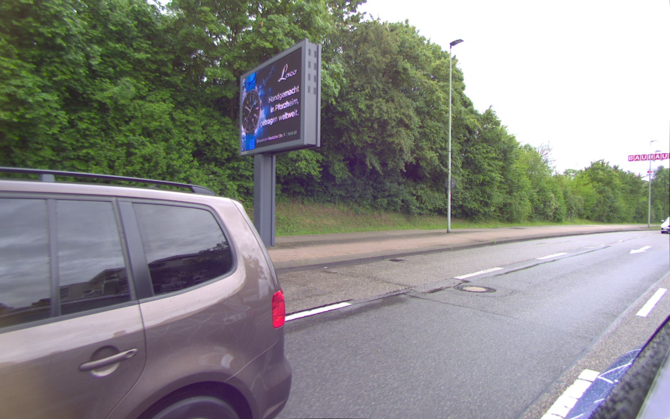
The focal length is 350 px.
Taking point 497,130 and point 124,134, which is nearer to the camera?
point 124,134

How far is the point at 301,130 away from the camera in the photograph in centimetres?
953

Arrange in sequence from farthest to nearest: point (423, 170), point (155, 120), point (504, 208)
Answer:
point (504, 208) → point (423, 170) → point (155, 120)

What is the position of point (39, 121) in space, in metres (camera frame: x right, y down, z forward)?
(-8.25, -2.29, 9.83)

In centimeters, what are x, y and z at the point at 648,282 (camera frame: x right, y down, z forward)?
(679, 158, 738)

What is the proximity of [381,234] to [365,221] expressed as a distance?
4731 mm

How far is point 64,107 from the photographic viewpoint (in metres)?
12.3

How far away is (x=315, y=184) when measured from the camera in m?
19.6

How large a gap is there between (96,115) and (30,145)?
206 cm

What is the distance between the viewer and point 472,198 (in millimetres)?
27945

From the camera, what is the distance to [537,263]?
1010 centimetres

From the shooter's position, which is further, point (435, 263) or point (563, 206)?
point (563, 206)

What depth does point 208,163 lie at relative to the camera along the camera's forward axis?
16213mm

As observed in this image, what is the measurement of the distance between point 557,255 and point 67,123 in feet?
58.7

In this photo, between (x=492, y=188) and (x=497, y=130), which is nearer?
(x=492, y=188)

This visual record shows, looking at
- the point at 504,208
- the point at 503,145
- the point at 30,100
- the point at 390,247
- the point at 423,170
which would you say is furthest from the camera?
the point at 504,208

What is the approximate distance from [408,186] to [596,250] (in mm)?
13035

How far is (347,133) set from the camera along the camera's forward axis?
18.4 m

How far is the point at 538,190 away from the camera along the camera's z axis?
36.9 meters

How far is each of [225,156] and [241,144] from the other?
3847mm

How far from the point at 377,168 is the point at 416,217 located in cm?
686

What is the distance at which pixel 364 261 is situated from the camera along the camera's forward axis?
10.2 meters

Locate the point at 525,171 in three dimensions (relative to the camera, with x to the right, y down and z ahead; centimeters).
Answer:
(1939, -330, 3452)
